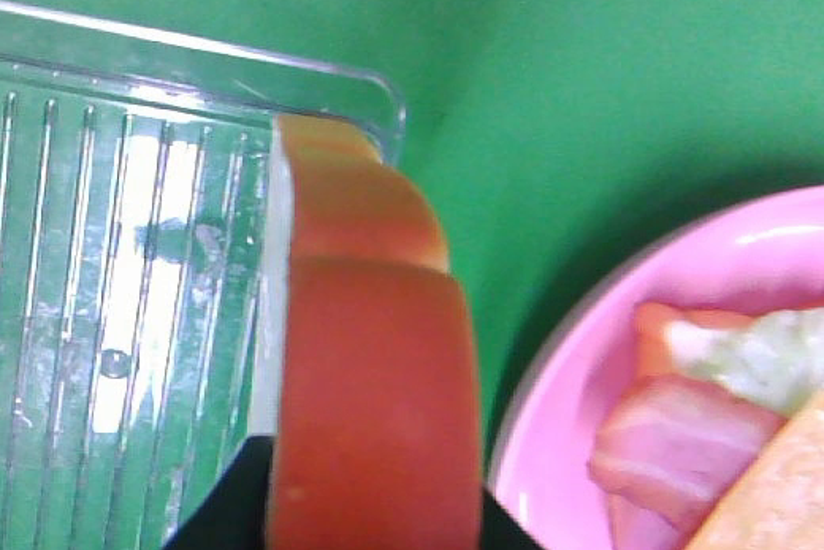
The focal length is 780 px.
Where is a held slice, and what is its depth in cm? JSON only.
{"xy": [374, 460], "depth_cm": 7.0}
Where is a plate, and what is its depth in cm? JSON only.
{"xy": [533, 444], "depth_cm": 24.5}
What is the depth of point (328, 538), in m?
0.07
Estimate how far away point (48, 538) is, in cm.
25.8
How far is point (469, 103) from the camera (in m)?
0.24
